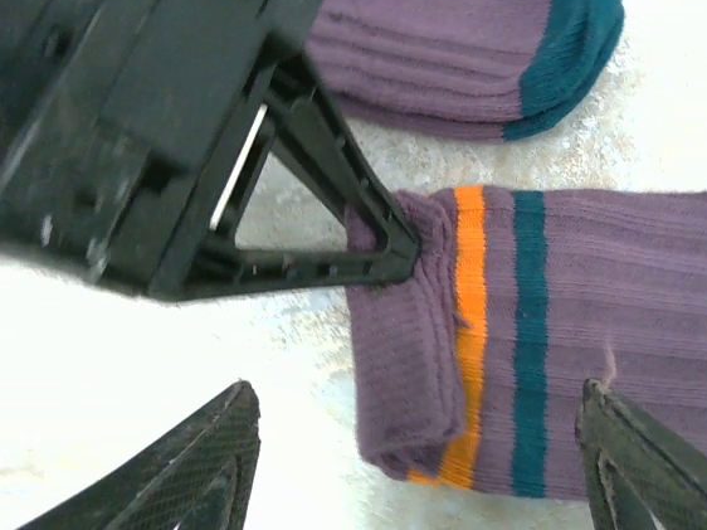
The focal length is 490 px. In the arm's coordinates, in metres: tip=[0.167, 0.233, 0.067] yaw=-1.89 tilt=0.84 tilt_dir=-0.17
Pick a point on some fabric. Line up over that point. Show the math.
Fabric: pixel (487, 48)
Spot straight below the gripper: (442, 412)
Gap right in the picture ≈ 0.019 m
Gap up in the picture ≈ 0.126 m
Picture right, in the arm's axes = (cos(yaw), sin(yaw)) = (cos(-1.89), sin(-1.89)) = (-0.314, -0.949)
Picture up, in the arm's axes = (-sin(yaw), cos(yaw)) = (0.949, -0.314)
Move = gap right × picture right + gap up × picture up = 0.019 × (-0.314, -0.949) + 0.126 × (0.949, -0.314) = (0.114, -0.058) m
Target = tip + move = (0.167, 0.233) + (0.114, -0.058) = (0.281, 0.175) m
Length of the move = √(0.114² + (-0.058)²) = 0.128 m
Lined up before the move (within 0.02 m)? 0.128 ≥ 0.02, so no
